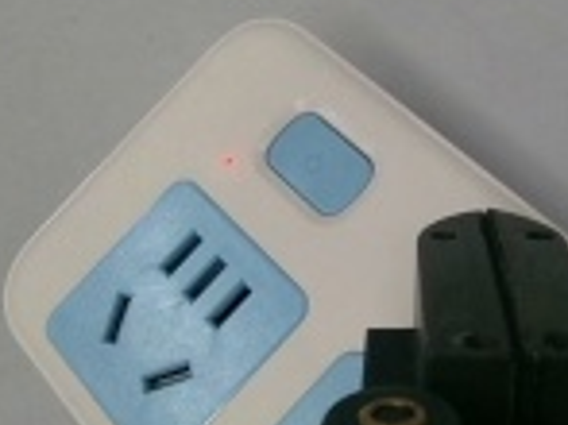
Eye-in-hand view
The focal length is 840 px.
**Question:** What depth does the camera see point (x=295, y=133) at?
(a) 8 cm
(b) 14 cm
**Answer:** (b)

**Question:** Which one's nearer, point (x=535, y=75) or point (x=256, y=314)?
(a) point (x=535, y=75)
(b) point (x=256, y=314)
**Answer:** (b)

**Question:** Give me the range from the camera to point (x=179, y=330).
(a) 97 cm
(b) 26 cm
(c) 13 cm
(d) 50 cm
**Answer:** (c)

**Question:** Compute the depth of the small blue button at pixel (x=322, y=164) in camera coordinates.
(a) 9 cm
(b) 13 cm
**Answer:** (b)

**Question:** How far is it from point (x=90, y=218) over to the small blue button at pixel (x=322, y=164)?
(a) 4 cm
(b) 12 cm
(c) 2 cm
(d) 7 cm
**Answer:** (a)

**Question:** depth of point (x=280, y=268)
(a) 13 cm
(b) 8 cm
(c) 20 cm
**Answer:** (a)

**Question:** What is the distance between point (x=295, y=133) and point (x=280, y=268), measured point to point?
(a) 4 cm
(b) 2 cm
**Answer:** (b)

